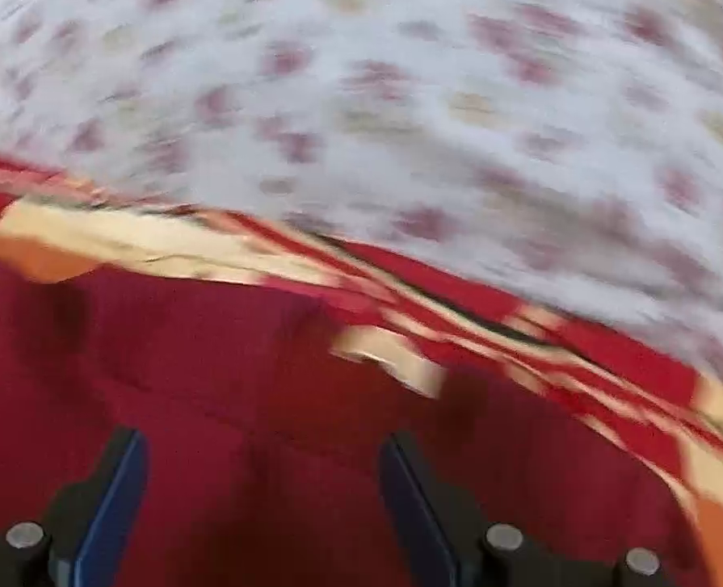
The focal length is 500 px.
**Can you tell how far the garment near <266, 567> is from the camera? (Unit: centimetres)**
15.9 centimeters

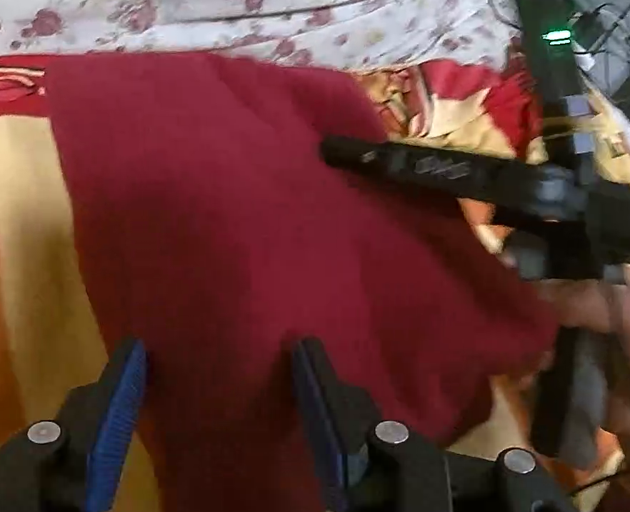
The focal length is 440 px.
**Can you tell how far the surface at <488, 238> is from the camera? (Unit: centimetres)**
36.1 centimeters

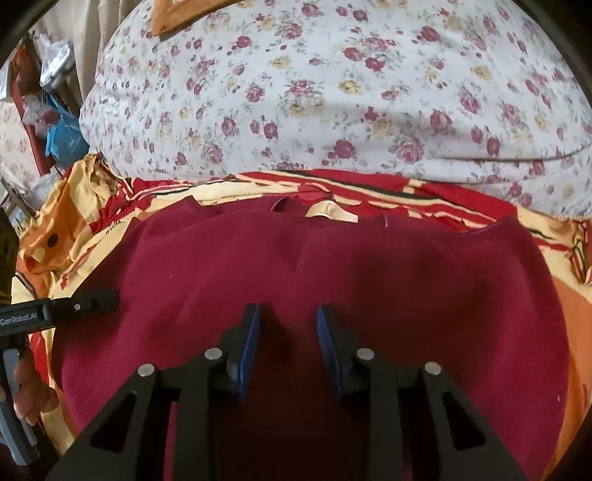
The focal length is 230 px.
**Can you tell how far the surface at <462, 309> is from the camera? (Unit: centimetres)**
9.3 centimeters

